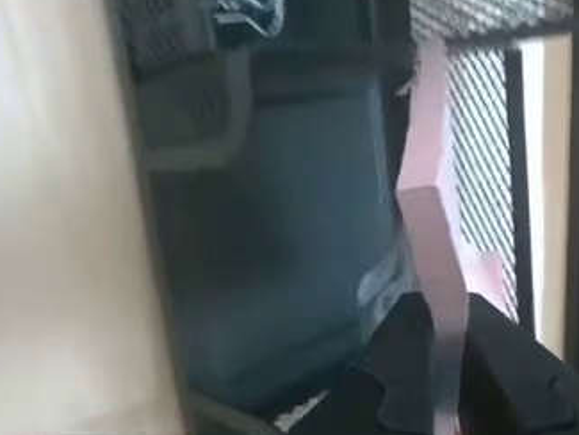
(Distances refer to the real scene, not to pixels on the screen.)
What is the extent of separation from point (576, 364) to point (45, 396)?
0.276 metres

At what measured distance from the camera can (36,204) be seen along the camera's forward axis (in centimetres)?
13.7

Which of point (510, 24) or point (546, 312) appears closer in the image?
point (510, 24)

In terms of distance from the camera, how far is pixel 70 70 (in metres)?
0.140

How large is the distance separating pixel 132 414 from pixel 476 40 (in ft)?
0.421

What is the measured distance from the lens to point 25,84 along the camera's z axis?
0.441ft

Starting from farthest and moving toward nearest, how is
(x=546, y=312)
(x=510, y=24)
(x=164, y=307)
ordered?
(x=546, y=312) → (x=164, y=307) → (x=510, y=24)

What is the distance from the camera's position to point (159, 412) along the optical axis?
0.157 metres

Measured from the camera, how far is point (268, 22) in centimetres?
15.4

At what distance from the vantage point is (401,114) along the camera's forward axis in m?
0.199

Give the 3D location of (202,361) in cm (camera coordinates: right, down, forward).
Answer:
(-2.3, 3.9, 16.1)

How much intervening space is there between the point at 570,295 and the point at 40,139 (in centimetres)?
27.3

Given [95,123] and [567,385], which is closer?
[567,385]

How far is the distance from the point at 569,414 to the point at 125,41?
12.9cm

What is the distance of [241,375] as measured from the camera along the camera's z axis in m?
0.168

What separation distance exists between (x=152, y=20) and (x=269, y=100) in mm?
37

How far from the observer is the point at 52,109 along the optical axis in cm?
13.8

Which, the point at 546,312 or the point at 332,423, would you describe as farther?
the point at 546,312

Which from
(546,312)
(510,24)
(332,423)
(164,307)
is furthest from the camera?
(546,312)

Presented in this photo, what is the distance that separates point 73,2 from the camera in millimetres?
139

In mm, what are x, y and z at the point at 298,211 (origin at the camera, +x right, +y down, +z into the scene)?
(3, -2, 178)

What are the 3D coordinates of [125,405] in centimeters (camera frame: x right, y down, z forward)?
(-4.1, 4.8, 15.2)

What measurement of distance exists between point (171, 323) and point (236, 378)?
0.087 ft
